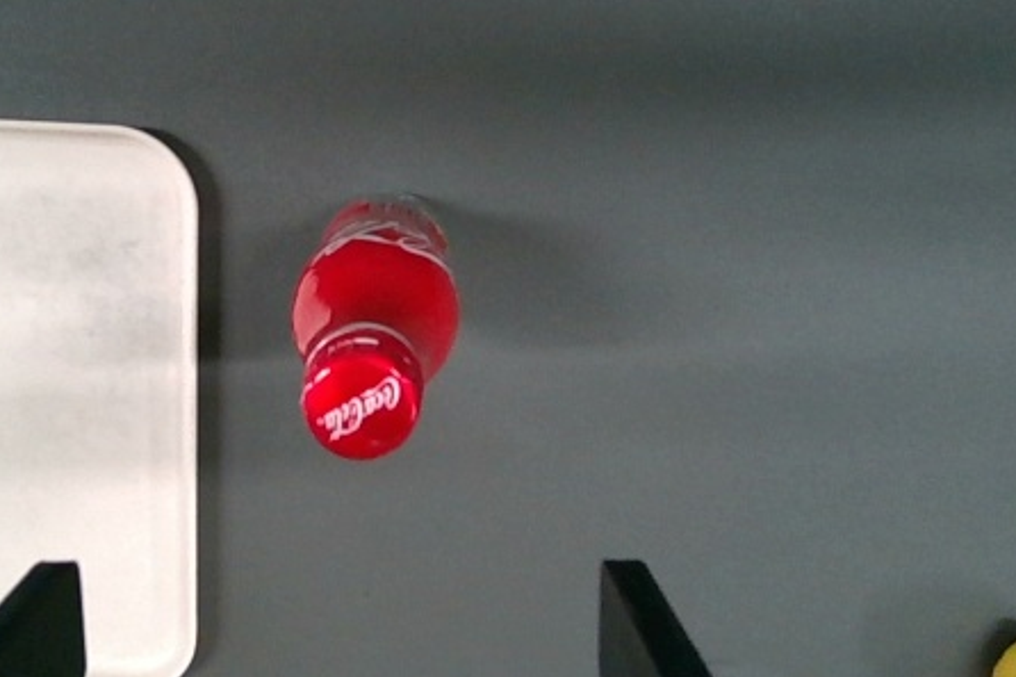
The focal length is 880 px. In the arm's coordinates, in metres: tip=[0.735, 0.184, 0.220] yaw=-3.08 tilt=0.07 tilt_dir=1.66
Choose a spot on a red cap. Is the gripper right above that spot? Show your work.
Red cap: at (363, 377)
Going straight down, the gripper lands at: (344, 472)
Error right in the picture ~ 0.005 m
Error up in the picture ~ 0.023 m
Picture right, in the arm's axes = (cos(yaw), sin(yaw)) = (cos(-3.08), sin(-3.08)) = (-0.998, -0.062)
Picture up, in the arm's axes = (-sin(yaw), cos(yaw)) = (0.062, -0.998)
Move = error right * picture right + error up * picture up = 0.005 * (-0.998, -0.062) + 0.023 * (0.062, -0.998) = (-0.004, -0.023) m
Target = tip + move = (0.735, 0.184) + (-0.004, -0.023) = (0.731, 0.161) m
Length of the move = sqrt((-0.004)**2 + (-0.023)**2) = 0.023 m
Lined up (within 0.02 m)? 0.023 >= 0.02, so no
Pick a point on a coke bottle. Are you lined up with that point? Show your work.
Coke bottle: at (372, 292)
Going straight down, the gripper lands at: (344, 472)
Error right in the picture ~ 0.006 m
Error up in the picture ~ 0.034 m
Picture right, in the arm's axes = (cos(yaw), sin(yaw)) = (cos(-3.08), sin(-3.08)) = (-0.998, -0.062)
Picture up, in the arm's axes = (-sin(yaw), cos(yaw)) = (0.062, -0.998)
Move = error right * picture right + error up * picture up = 0.006 * (-0.998, -0.062) + 0.034 * (0.062, -0.998) = (-0.004, -0.034) m
Target = tip + move = (0.735, 0.184) + (-0.004, -0.034) = (0.731, 0.150) m
Length of the move = sqrt((-0.004)**2 + (-0.034)**2) = 0.034 m
Lined up (within 0.02 m)? 0.034 >= 0.02, so no
